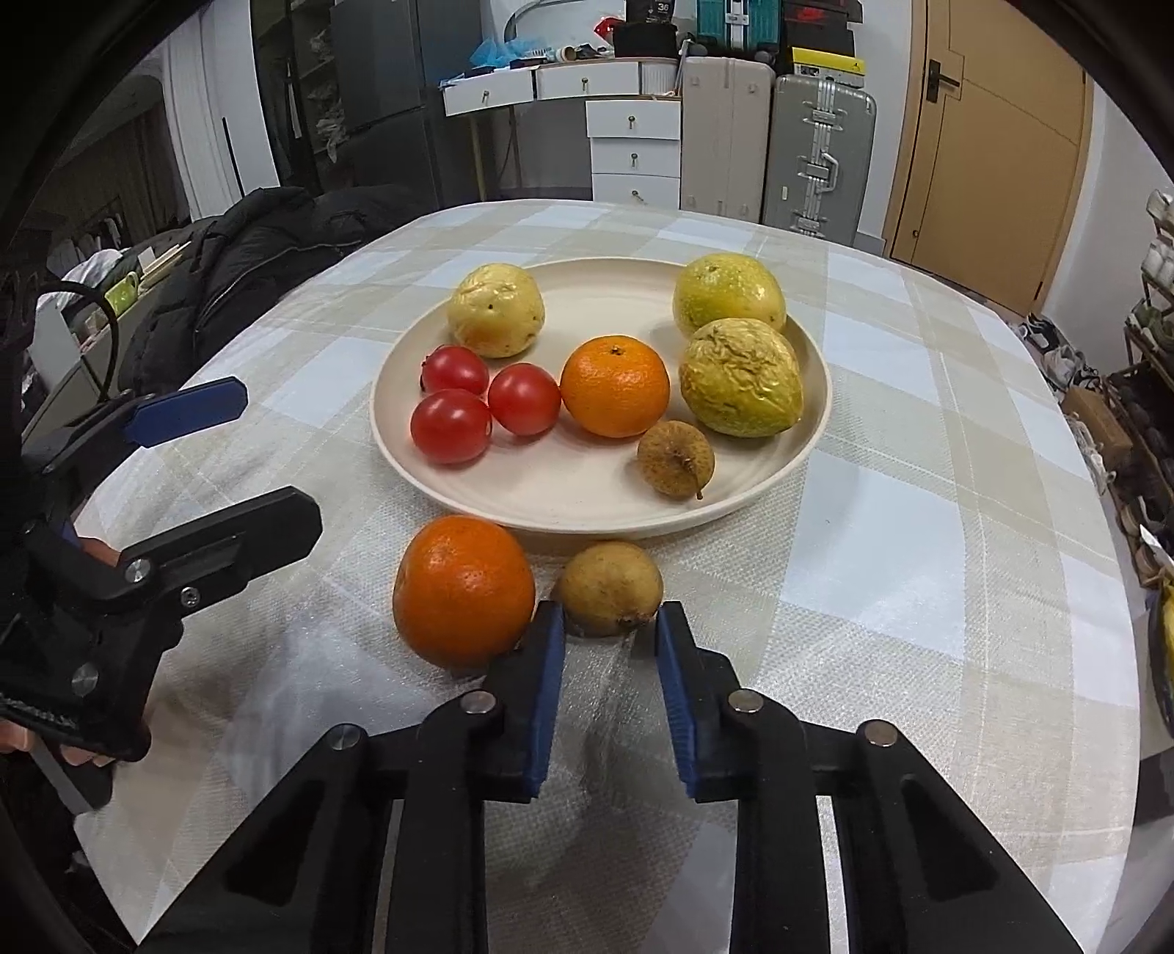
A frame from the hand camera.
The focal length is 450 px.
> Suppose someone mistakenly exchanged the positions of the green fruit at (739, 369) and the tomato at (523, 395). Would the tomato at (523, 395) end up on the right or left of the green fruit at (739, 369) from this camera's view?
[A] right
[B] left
[A]
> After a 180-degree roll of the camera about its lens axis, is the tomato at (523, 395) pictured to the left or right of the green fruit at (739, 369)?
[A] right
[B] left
[A]
